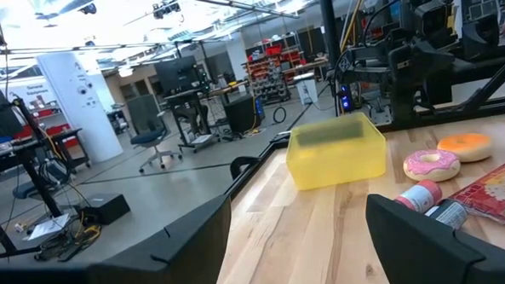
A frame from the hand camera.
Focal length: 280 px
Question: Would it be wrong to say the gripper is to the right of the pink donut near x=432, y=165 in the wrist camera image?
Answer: yes

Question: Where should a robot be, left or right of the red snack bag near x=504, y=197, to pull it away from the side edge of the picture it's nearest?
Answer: left

